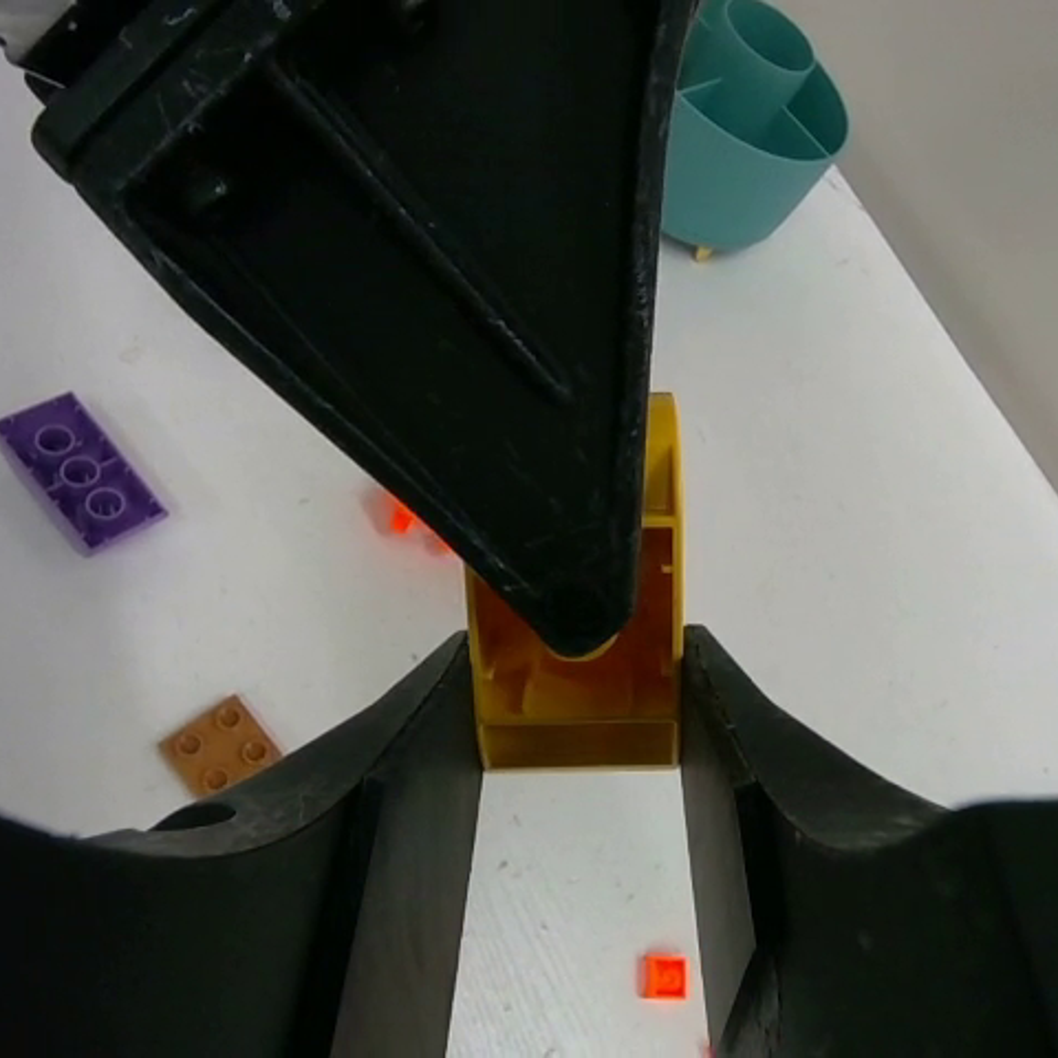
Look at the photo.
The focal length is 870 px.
- the purple lego overall length: 6.3cm.
- breadth of the purple lego: 3.2cm.
- the purple lego camera distance: 33.4cm.
